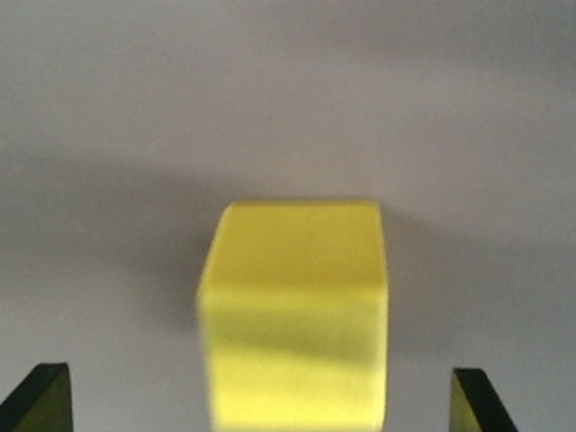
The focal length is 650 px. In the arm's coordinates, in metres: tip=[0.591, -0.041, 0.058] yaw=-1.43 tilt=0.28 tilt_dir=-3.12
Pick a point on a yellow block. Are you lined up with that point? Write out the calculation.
Yellow block: pixel (293, 317)
Going straight down, the gripper lands at: (269, 360)
Offset right in the picture ≈ 0.006 m
Offset up in the picture ≈ 0.014 m
Picture right, in the arm's axes = (cos(yaw), sin(yaw)) = (cos(-1.43), sin(-1.43)) = (0.140, -0.990)
Picture up, in the arm's axes = (-sin(yaw), cos(yaw)) = (0.990, 0.140)
Move = offset right × picture right + offset up × picture up = 0.006 × (0.140, -0.990) + 0.014 × (0.990, 0.140) = (0.015, -0.004) m
New position = tip + move = (0.591, -0.041) + (0.015, -0.004) = (0.606, -0.045) m
Distance to move = √(0.015² + (-0.004)²) = 0.016 m
Lined up (within 0.02 m)? 0.016 < 0.02, so yes
